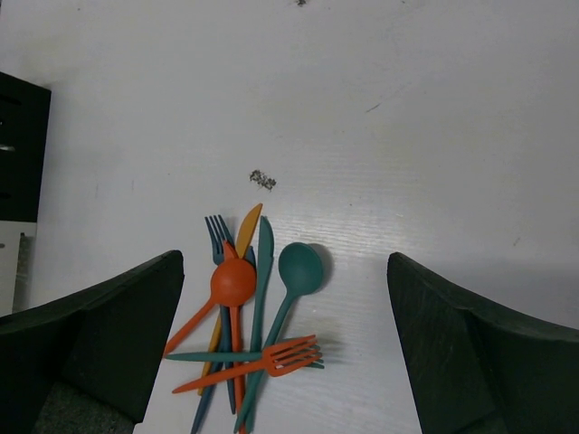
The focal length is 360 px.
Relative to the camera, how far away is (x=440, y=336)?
3.72 inches

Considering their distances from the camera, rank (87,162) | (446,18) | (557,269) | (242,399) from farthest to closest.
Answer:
(87,162) > (242,399) > (446,18) > (557,269)

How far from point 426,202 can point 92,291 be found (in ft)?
0.733

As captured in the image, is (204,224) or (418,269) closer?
(418,269)

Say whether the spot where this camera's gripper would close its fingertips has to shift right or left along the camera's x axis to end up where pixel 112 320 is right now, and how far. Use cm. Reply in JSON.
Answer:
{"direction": "left", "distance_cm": 4.3}

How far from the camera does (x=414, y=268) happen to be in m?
0.120

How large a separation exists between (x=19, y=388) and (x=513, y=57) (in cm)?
30.2

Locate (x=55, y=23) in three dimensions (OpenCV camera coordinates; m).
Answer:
(-0.350, -0.278, 0.509)

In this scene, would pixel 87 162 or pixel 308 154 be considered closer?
pixel 308 154

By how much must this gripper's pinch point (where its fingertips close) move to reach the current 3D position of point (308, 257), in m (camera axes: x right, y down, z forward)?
(0.015, 0.015, 0.134)

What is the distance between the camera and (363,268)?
276mm

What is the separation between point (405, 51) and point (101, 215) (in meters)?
0.375

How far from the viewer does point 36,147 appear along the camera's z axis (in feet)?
1.578

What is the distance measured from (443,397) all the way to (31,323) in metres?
0.099

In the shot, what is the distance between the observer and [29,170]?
0.473 meters

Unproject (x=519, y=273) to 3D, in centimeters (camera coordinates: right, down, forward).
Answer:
(14.5, 3.9, 22.9)

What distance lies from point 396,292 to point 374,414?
0.175m

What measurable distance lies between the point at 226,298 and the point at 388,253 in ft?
0.474

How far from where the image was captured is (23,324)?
2.86 inches

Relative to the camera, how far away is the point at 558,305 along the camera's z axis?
21.8cm

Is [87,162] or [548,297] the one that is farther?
[87,162]

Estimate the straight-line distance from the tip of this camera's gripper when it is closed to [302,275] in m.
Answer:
0.143

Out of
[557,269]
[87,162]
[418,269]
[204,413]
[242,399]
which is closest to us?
[418,269]

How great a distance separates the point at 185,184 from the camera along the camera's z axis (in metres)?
0.367

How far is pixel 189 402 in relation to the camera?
340 millimetres

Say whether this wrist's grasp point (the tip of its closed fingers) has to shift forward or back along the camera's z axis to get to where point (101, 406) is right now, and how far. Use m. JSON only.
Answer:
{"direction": "back", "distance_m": 0.060}

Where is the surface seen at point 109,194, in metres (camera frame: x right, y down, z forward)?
(-0.223, -0.023, 0.420)
